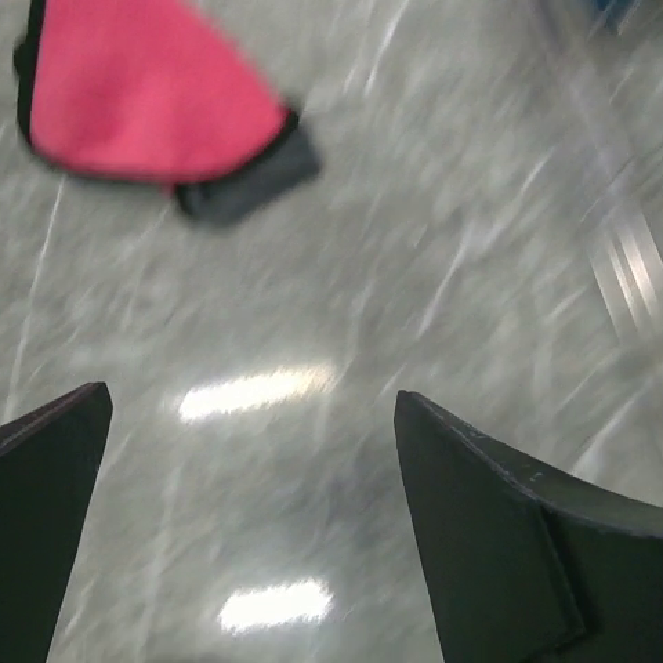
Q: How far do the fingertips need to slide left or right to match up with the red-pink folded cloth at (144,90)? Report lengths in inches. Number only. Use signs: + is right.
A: -3.4
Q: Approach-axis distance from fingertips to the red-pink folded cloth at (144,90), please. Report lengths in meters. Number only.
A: 0.280
